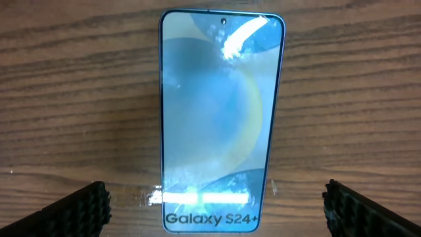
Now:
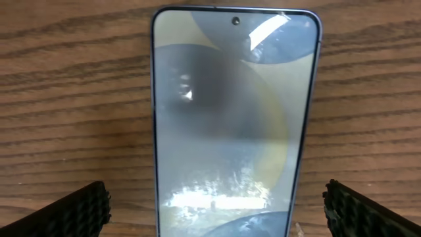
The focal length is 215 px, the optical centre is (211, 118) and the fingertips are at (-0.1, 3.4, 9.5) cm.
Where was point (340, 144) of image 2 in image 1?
[302, 116]
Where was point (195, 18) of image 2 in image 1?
[193, 18]
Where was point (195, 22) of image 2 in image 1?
[193, 21]
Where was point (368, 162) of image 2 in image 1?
[323, 130]
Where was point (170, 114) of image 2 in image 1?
[173, 93]
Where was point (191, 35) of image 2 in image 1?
[190, 31]
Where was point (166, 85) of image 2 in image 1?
[171, 71]
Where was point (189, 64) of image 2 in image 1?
[188, 54]
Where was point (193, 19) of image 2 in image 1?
[192, 19]
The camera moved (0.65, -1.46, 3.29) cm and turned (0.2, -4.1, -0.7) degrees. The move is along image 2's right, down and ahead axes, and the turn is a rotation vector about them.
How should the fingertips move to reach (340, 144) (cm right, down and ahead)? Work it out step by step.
Same point in image 1: (302, 116)
Lens distortion: small
With the camera's turn undone = (302, 116) rotated by (-0.2, 4.1, 0.7) degrees = (321, 118)
Disparity in y = 118 - 144 = -26 px
Pixels from centre = 118 - 118 = 0 px
Depth = (focal length * move down - pixels from centre * move ahead) / disparity = (215 * (-1.46) - 0 * 3.29) / (-26) = (-313.9 - 0) / (-26) = -313.9 / (-26) = 12.1 cm
Right of the camera = (x - centre x) * depth / focal length = (340 - 211) * 12.1 / 215 = 7.3 cm
Down from the camera = (y - centre y) * depth / focal length = (144 - 118) * 12.1 / 215 = 1.5 cm
Offset = (right, down, depth) - fingertips = (7.3, 1.5, 12.1) - (-0.1, 3.4, 9.5) = (7.4, -1.9, 2.6) cm
Between the fingers? no
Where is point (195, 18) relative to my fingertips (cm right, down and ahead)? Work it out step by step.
Same point in image 1: (193, 18)
Lens distortion: small
With the camera's turn undone = (193, 18) rotated by (-0.2, 4.1, 0.7) degrees = (210, 19)
Disparity in x = 210 - 195 = 15 px
Pixels from centre = 210 - 211 = -1 px
Depth = (focal length * move right - pixels from centre * move ahead) / disparity = (215 * 0.65 - (-1) * 3.29) / 15 = (139.75 - (-3.29)) / 15 = 143.04 / 15 = 9.5 cm
Right of the camera = (x - centre x) * depth / focal length = (195 - 211) * 9.5 / 215 = -0.7 cm
Down from the camera = (y - centre y) * depth / focal length = (18 - 118) * 9.5 / 215 = -4.4 cm
Offset = (right, down, depth) - fingertips = (-0.7, -4.4, 9.5) - (-0.1, 3.4, 9.5) = (-0.6, -7.8, 0.0) cm
Between the fingers? no
